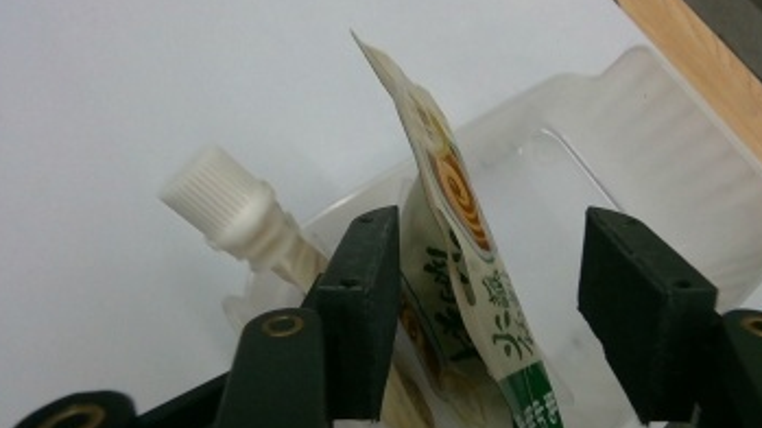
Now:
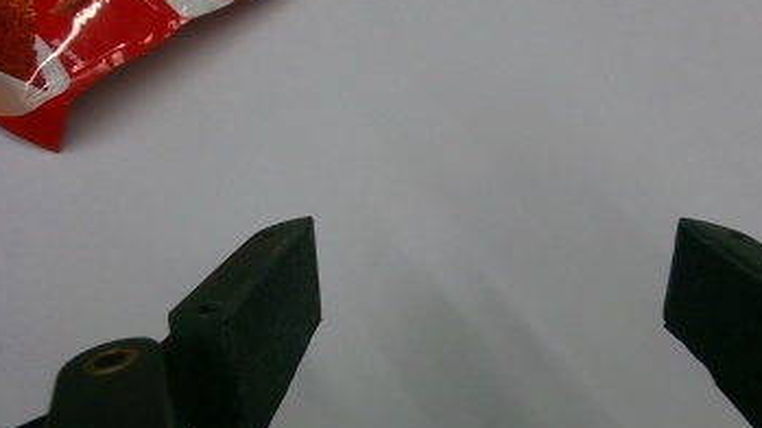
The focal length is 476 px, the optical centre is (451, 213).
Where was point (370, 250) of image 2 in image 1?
[23, 18]
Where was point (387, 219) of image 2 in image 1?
[38, 5]
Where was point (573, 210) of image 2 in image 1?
[160, 10]
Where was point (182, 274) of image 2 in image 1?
out of view
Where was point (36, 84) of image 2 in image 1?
out of view
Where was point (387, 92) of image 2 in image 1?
out of view
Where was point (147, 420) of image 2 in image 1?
on the gripper
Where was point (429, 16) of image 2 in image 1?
out of view
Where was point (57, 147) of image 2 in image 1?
out of view
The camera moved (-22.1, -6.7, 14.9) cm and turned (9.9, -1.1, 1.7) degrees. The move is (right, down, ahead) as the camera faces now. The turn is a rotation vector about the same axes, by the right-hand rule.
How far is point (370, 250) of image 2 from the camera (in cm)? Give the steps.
Match in image 1: (23, 18)
Lens distortion: small
Corrected for the turn = (23, 18) rotated by (-9.9, 1.1, -1.7) degrees = (56, 122)
Disparity in x = 56 - 370 = -314 px
Pixels from centre = 56 - 451 = -395 px
Depth = (focal length × move right - pixels from centre × move ahead) / disparity = (476 × (-22.1) - (-395) × 14.9) / (-314) = (-10519.6 - (-5885.5)) / (-314) = -4634.1 / (-314) = 14.8 cm
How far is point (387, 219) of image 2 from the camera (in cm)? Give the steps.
Match in image 1: (38, 5)
Lens distortion: small
Corrected for the turn = (38, 5) rotated by (-9.9, 1.1, -1.7) degrees = (71, 110)
Disparity in x = 71 - 387 = -316 px
Pixels from centre = 71 - 451 = -380 px
Depth = (focal length × move right - pixels from centre × move ahead) / disparity = (476 × (-22.1) - (-380) × 14.9) / (-316) = (-10519.6 - (-5662)) / (-316) = -4857.6 / (-316) = 15.4 cm
